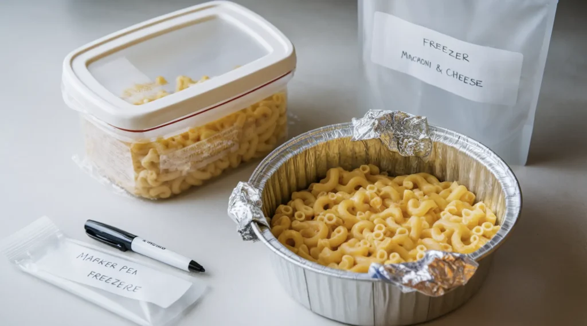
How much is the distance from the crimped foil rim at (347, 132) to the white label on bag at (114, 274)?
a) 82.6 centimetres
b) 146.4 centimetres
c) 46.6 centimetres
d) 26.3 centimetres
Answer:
d
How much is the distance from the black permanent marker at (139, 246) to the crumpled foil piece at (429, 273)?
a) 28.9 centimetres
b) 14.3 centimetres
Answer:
a
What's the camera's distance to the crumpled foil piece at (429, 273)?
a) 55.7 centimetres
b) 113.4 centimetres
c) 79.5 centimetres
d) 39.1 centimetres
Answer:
c
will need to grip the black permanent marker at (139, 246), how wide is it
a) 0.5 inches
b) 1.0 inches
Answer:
a
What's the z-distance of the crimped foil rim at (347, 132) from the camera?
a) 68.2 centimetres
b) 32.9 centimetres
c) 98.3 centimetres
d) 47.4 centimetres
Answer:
c
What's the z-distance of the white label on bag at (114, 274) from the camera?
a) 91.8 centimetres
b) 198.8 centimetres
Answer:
a
